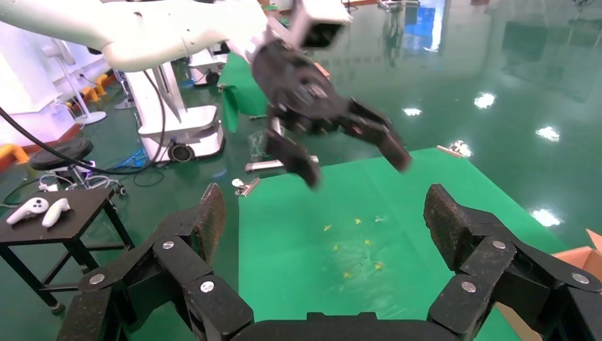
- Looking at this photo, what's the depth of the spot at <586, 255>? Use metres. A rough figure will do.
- roughly 0.49 metres
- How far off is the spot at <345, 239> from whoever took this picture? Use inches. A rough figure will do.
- roughly 24 inches
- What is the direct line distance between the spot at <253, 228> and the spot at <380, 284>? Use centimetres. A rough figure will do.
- roughly 28 centimetres
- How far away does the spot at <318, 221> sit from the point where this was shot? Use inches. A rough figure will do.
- roughly 26 inches
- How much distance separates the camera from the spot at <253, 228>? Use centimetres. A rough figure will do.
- roughly 66 centimetres
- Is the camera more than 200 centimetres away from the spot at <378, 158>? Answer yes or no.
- no
